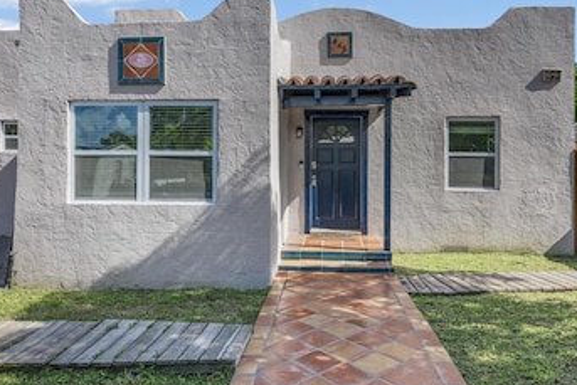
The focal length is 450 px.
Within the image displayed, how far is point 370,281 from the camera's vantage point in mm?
6686

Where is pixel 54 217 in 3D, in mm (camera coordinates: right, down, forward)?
(-3354, 341, 6769)

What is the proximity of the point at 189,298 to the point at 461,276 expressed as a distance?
13.3 feet

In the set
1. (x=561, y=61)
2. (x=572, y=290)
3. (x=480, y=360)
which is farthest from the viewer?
(x=561, y=61)

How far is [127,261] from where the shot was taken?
6709 mm

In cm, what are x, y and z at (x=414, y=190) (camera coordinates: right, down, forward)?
(250, -6, 879)

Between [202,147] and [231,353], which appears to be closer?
[231,353]

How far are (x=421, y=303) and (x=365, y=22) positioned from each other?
5.72 m

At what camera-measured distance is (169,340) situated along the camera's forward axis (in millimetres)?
4504

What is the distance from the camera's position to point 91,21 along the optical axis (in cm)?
662

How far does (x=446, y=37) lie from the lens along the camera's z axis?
340 inches

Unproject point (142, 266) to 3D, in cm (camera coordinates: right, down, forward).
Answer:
(-208, 104, 669)

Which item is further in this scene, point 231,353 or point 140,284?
point 140,284

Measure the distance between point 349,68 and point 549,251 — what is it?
532 centimetres

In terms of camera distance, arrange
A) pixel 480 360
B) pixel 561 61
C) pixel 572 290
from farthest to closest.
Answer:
pixel 561 61 → pixel 572 290 → pixel 480 360

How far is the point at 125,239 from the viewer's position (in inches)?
264

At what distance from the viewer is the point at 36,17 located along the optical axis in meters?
6.61

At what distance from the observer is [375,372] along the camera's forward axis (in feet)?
12.7

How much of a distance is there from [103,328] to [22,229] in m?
2.89

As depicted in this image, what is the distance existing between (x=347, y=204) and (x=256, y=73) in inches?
145

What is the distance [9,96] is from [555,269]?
11878 millimetres

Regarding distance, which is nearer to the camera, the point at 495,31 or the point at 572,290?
the point at 572,290

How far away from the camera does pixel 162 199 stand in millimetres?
6692
